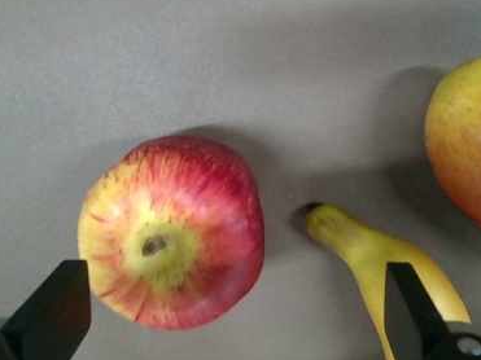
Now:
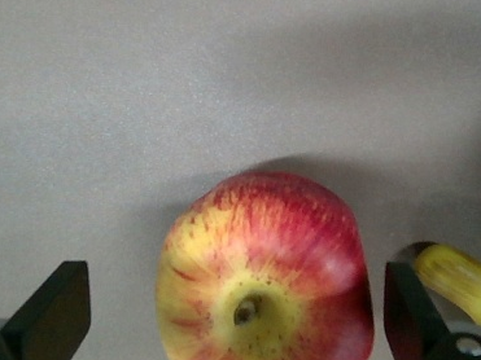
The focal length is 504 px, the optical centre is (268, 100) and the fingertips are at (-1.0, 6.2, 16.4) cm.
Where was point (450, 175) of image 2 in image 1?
[340, 146]
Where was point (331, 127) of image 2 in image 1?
[242, 102]
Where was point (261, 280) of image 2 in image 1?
[164, 220]
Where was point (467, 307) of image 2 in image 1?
[344, 255]
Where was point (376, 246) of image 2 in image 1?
[276, 205]
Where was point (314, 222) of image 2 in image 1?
[204, 169]
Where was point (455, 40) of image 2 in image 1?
[351, 35]
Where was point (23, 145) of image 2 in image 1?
out of view
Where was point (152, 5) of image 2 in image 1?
out of view
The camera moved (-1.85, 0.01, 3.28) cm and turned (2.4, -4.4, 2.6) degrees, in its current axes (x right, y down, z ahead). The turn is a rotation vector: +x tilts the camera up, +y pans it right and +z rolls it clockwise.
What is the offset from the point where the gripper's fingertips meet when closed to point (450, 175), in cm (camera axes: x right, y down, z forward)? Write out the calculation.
Same point in image 1: (340, 146)
Lens distortion: small
Corrected for the turn = (340, 146) rotated by (-2.4, 4.4, -2.6) degrees = (383, 164)
Disparity in x = 383 - 450 = -67 px
Pixels from centre = 383 - 268 = 115 px
Depth = (focal length * move right - pixels from centre * move ahead) / disparity = (504 * (-1.85) - 115 * 3.28) / (-67) = (-932.4 - 377.2) / (-67) = -1309.6 / (-67) = 19.5 cm
Right of the camera = (x - centre x) * depth / focal length = (450 - 268) * 19.5 / 504 = 7.0 cm
Down from the camera = (y - centre y) * depth / focal length = (175 - 100) * 19.5 / 504 = 2.9 cm
Offset = (right, down, depth) - fingertips = (7.0, 2.9, 19.5) - (-1.0, 6.2, 16.4) = (8.0, -3.3, 3.1) cm
If I closed now, would that point be between the fingertips? no
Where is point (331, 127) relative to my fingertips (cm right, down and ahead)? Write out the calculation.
Same point in image 1: (242, 102)
Lens distortion: small
Corrected for the turn = (242, 102) rotated by (-2.4, 4.4, -2.6) degrees = (281, 123)
Disparity in x = 281 - 331 = -50 px
Pixels from centre = 281 - 268 = 13 px
Depth = (focal length * move right - pixels from centre * move ahead) / disparity = (504 * (-1.85) - 13 * 3.28) / (-50) = (-932.4 - 42.64) / (-50) = -975.04 / (-50) = 19.5 cm
Right of the camera = (x - centre x) * depth / focal length = (331 - 268) * 19.5 / 504 = 2.4 cm
Down from the camera = (y - centre y) * depth / focal length = (127 - 100) * 19.5 / 504 = 1.0 cm
Offset = (right, down, depth) - fingertips = (2.4, 1.0, 19.5) - (-1.0, 6.2, 16.4) = (3.4, -5.2, 3.1) cm
If I closed now, would that point be between the fingertips? no
